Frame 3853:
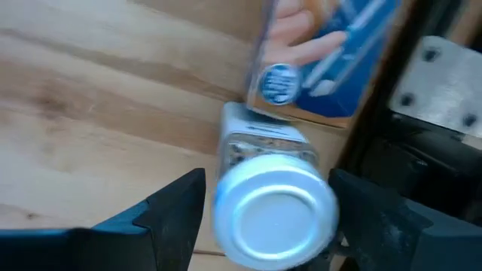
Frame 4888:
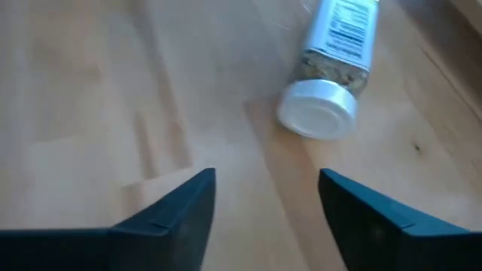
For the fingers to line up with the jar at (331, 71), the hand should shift 0.04 m to the right.
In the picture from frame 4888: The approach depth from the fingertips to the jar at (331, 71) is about 0.05 m.
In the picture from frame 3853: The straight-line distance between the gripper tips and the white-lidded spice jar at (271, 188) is 0.02 m.
